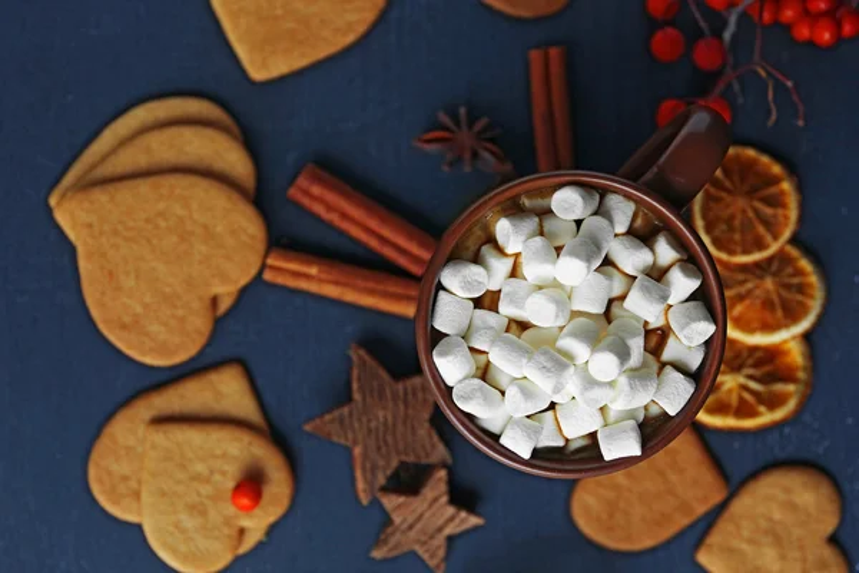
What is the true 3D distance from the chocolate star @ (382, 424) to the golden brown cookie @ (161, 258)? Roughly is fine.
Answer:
101 millimetres.
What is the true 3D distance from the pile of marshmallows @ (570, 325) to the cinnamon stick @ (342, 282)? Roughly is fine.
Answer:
100 millimetres.
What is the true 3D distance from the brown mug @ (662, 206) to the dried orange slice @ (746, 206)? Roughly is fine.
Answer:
71 millimetres.
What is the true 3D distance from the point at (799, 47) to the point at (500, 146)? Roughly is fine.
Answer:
115 millimetres.
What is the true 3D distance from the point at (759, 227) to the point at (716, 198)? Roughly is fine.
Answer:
19 millimetres.
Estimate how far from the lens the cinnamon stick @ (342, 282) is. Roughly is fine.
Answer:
512 millimetres.
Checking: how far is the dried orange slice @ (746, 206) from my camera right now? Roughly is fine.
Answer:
506 millimetres.
